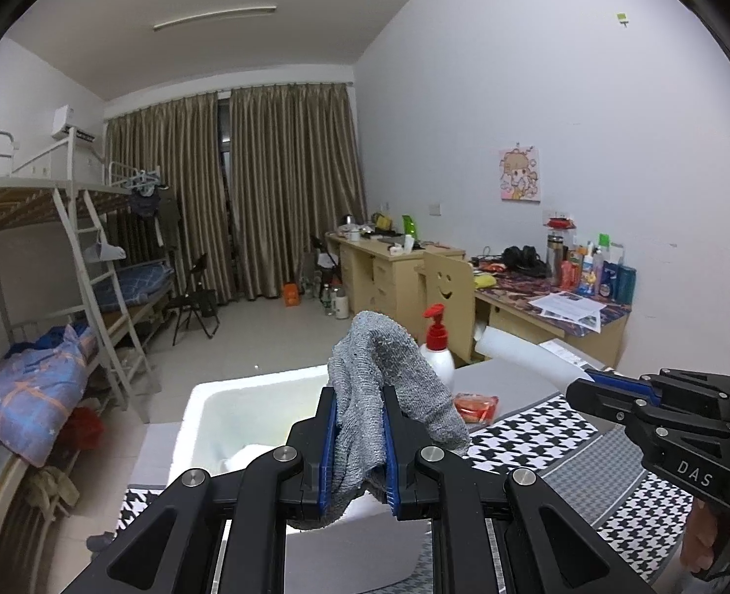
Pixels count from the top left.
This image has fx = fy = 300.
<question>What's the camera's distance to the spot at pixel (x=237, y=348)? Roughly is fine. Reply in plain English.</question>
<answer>It's roughly 2.3m from the lens.</answer>
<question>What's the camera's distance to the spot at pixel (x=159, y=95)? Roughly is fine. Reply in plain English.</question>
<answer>It's roughly 2.5m from the lens.</answer>
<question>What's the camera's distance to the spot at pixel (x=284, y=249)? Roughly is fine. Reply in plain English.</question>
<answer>It's roughly 3.6m from the lens.</answer>
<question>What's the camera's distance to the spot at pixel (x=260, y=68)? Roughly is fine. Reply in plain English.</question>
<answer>It's roughly 2.8m from the lens.</answer>
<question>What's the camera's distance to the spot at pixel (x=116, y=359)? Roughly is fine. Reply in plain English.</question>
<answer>It's roughly 1.2m from the lens.</answer>
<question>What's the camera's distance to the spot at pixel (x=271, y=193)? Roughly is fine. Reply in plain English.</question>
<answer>It's roughly 3.3m from the lens.</answer>
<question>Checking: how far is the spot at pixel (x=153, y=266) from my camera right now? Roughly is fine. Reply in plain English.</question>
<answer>Around 2.8m.</answer>
